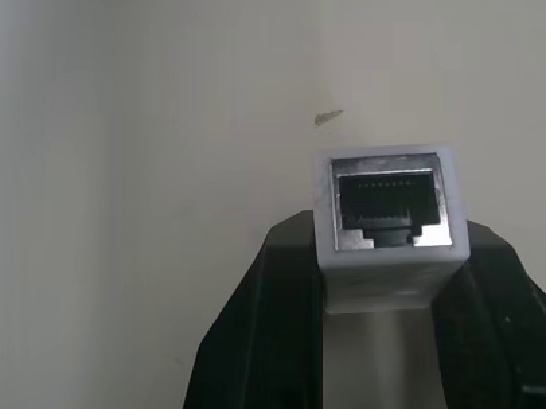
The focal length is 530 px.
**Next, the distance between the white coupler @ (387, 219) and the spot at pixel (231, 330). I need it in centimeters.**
2.6 centimeters

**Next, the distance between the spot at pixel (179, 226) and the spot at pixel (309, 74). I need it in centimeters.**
4.7 centimeters

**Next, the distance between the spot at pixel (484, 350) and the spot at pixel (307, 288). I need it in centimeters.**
2.4 centimeters

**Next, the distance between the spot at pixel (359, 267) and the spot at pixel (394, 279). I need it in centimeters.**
0.9 centimeters

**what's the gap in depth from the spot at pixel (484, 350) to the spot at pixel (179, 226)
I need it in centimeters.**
4.5 centimeters

